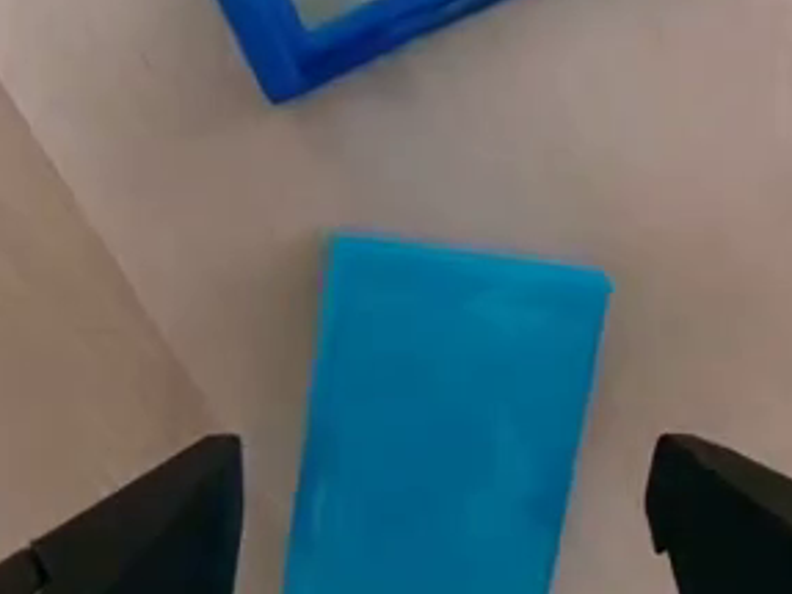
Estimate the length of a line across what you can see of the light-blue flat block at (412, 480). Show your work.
True size ≈ 3.4 cm
Opposite edges: (301, 466), (567, 500)
Size in pixels = sqrt((567 - 301)^2 + (500 - 466)^2) = 268 px
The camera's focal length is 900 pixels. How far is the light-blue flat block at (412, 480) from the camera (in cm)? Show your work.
Distance from the camera = focal length * true size / size in pixels = 900 * 3.4 / 268 = 11.4 cm
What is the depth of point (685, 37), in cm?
11.5
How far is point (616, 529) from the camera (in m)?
0.127
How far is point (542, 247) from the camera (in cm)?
11.8
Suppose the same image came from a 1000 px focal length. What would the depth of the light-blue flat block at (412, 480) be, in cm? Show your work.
Distance from the camera = focal length * true size / size in pixels = 1000 * 3.4 / 268 = 12.7 cm
